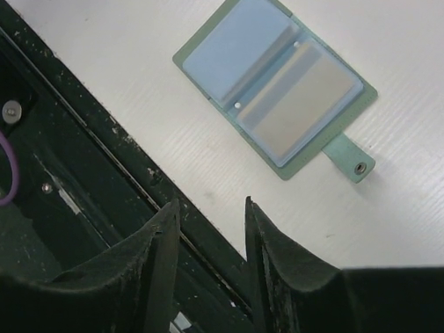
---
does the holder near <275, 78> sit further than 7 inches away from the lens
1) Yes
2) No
1) Yes
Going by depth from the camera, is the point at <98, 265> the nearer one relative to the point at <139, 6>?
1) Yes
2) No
1) Yes
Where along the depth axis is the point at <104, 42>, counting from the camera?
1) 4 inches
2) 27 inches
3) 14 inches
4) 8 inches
3) 14 inches
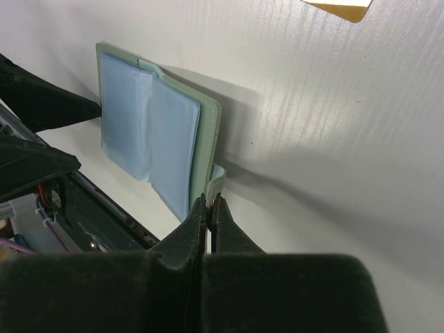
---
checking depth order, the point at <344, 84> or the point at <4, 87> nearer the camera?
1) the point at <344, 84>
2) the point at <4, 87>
1) the point at <344, 84>
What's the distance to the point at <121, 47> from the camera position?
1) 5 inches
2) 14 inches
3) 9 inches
3) 9 inches
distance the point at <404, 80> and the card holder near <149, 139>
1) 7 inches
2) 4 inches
1) 7 inches
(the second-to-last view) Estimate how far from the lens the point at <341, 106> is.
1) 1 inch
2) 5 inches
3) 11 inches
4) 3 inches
3) 11 inches
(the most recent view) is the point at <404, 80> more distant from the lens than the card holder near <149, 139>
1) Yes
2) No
2) No
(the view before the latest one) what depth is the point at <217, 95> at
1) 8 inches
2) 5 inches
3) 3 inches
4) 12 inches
4) 12 inches
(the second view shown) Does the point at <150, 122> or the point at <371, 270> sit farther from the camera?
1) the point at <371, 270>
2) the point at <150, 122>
2) the point at <150, 122>
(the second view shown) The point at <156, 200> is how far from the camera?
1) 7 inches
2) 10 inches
2) 10 inches
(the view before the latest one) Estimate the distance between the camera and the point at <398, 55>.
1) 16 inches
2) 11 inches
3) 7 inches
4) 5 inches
2) 11 inches
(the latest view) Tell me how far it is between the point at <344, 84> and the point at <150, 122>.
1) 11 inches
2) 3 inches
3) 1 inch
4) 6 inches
4) 6 inches
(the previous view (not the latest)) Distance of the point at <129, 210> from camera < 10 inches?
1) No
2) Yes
1) No
